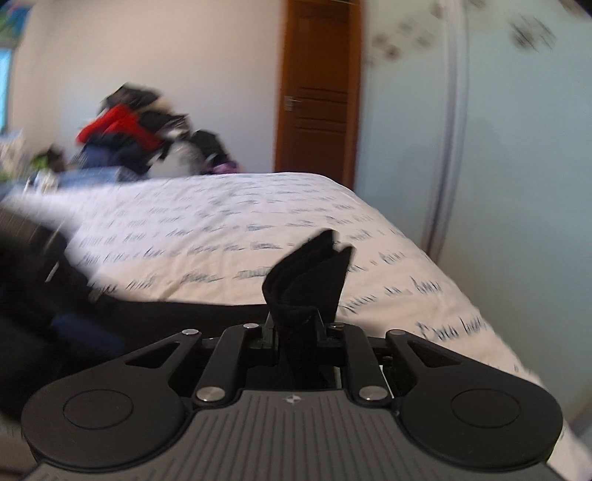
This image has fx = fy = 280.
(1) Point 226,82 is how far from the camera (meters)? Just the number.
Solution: 2.18
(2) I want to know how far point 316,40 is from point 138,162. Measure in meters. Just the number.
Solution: 1.99
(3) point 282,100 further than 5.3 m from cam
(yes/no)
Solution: no
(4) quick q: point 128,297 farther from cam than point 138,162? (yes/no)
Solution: no
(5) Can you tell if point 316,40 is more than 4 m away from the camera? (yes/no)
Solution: no
